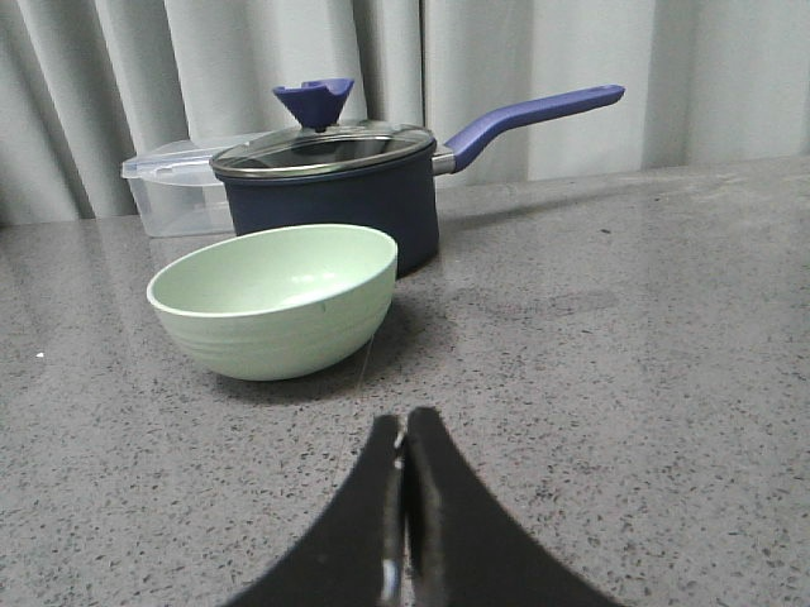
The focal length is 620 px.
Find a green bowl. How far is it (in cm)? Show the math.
Location: (285, 323)
Opposite edges: (160, 323), (392, 285)
Span in the image = sqrt((392 - 160)^2 + (323 - 285)^2) = 235 px
Physical span: about 11.6 cm
Distance from the camera = focal length * physical span / span in the image = 620 * 11.6 / 235 = 30.6 cm
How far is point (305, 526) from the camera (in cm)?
23.4
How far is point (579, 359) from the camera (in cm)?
32.2
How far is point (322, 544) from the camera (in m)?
0.07
